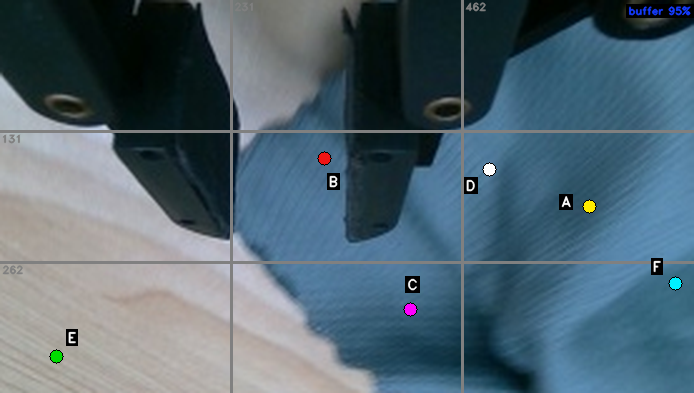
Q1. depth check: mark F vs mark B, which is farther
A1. mark F

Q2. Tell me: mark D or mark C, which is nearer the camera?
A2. mark D

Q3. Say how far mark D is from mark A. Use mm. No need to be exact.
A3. 25

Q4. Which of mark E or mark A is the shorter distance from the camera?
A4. mark A

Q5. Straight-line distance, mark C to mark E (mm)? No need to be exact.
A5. 113

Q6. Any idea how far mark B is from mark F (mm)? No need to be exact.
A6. 106

